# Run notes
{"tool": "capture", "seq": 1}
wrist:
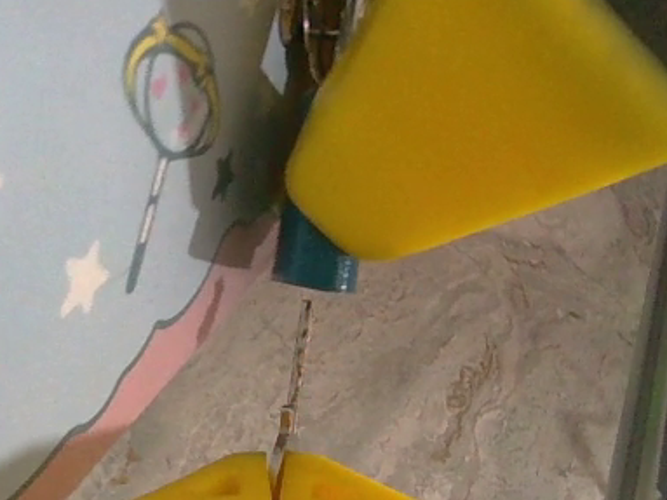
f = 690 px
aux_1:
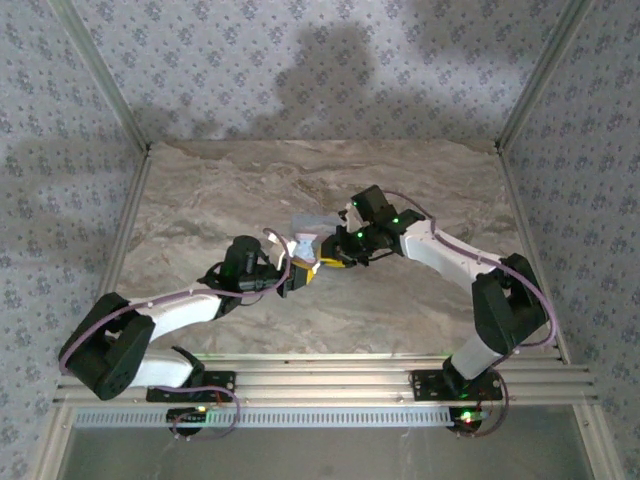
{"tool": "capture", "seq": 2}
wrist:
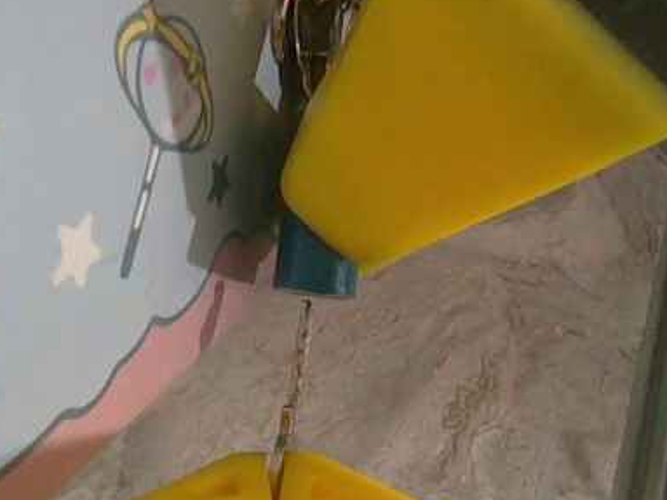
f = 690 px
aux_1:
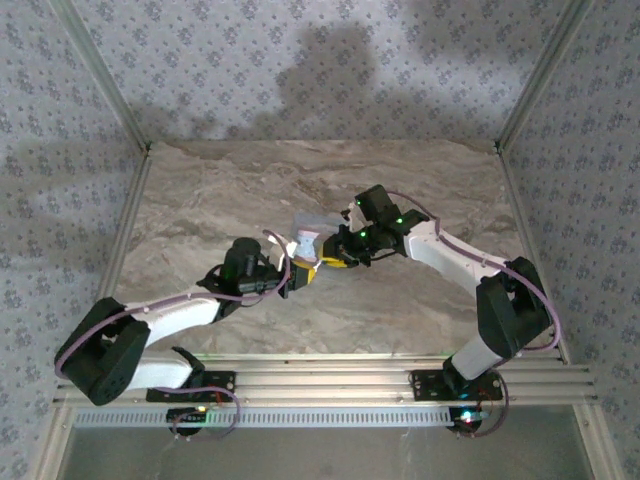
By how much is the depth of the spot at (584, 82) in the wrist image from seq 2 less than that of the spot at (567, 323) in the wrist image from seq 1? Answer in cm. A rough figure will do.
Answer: 30 cm
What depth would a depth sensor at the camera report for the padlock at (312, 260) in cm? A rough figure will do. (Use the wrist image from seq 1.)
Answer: Roughly 8 cm
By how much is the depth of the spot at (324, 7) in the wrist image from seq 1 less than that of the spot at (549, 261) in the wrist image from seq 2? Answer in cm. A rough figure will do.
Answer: 32 cm
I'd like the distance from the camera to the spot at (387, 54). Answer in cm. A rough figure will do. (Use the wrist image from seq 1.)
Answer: Roughly 7 cm
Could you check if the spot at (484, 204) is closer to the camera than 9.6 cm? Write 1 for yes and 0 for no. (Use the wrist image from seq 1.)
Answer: 1
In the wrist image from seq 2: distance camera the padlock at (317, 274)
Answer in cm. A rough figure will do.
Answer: Roughly 9 cm
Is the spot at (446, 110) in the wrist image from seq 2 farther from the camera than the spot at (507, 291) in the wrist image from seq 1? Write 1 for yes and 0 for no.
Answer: 0
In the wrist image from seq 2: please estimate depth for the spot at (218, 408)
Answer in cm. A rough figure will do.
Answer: Roughly 23 cm
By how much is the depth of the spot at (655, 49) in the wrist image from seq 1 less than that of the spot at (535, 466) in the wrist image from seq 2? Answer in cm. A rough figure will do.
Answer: 24 cm
